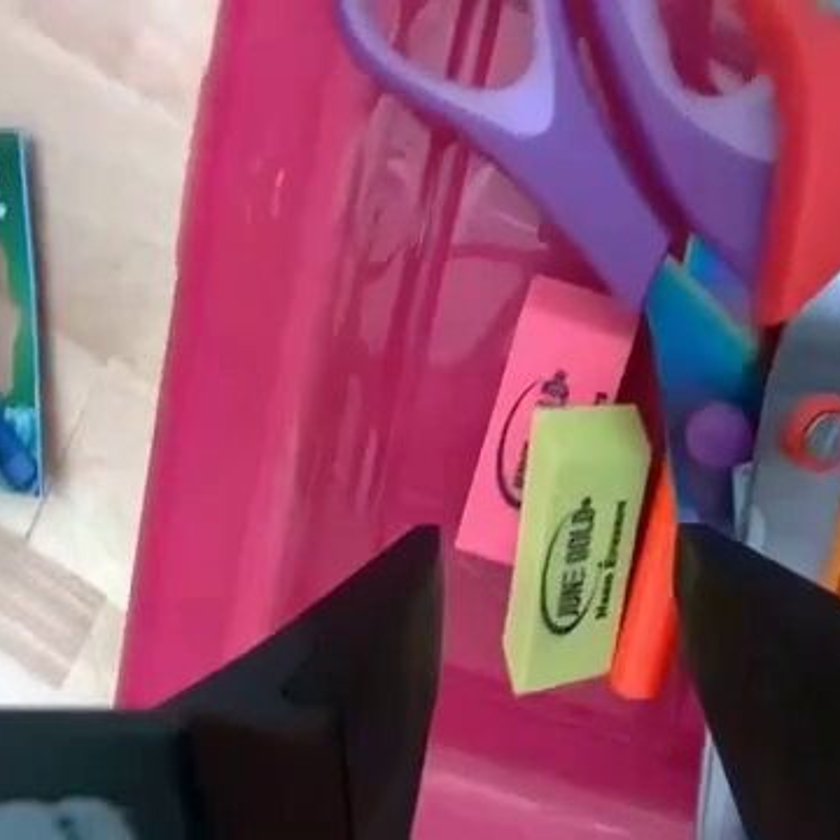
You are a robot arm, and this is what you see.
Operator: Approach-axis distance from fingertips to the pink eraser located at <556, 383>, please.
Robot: ~2.5 cm
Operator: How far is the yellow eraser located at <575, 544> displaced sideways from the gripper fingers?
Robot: 0.4 cm to the right
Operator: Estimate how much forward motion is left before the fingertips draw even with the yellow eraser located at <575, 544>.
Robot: ~1.2 cm
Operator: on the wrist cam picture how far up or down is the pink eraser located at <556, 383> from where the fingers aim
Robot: 1.7 cm up
